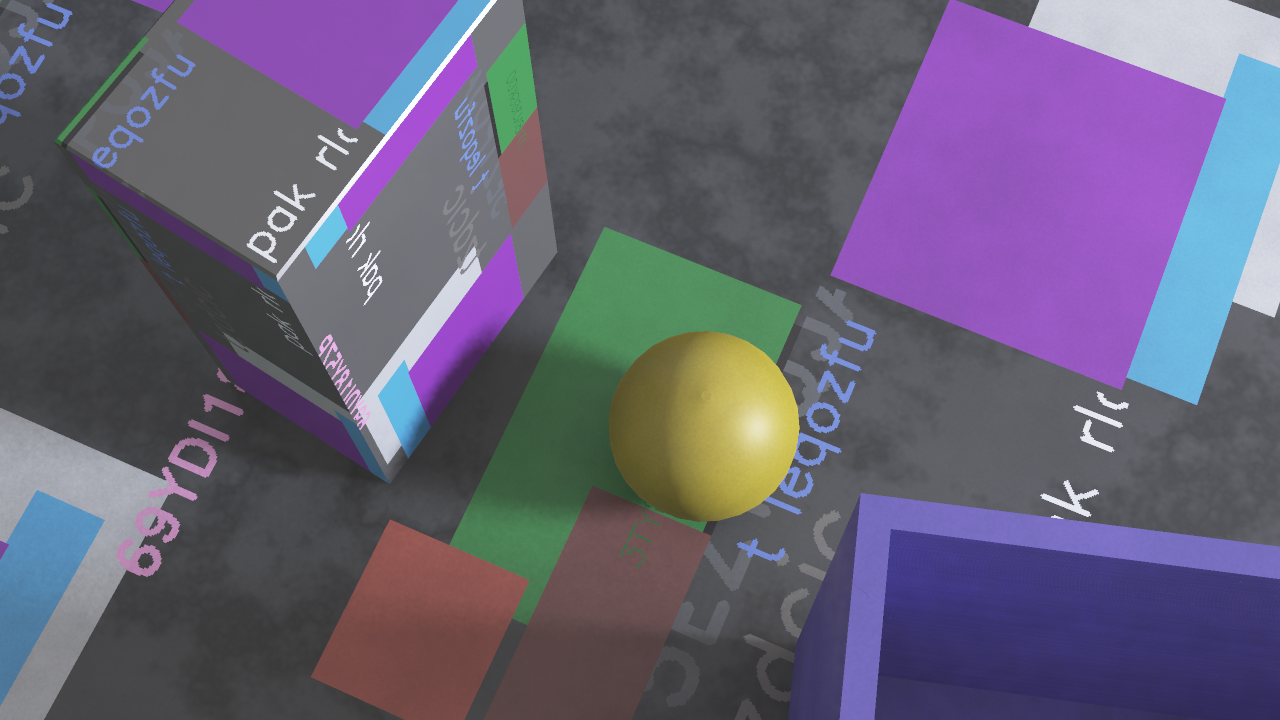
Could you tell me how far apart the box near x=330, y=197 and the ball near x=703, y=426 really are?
Roughly 14.1 centimeters.
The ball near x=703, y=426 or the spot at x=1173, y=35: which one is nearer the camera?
Looks like the ball near x=703, y=426.
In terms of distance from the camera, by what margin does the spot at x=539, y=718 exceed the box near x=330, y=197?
I'd say 12.3 centimeters.
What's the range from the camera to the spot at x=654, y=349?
It's 48.8 centimeters away.
